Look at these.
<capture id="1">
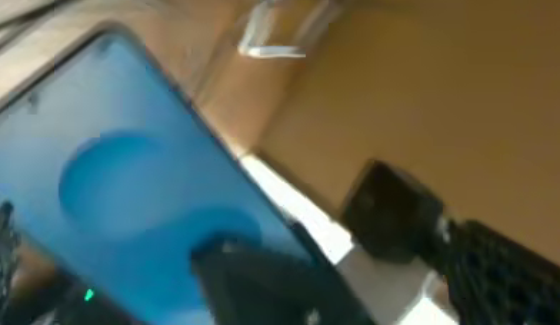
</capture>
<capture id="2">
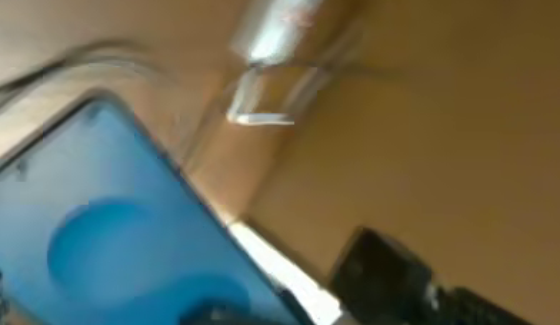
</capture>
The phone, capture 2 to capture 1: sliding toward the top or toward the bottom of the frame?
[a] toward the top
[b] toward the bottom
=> a
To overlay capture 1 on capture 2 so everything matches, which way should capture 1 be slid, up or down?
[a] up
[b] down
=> b
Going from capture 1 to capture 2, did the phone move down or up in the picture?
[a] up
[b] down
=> b
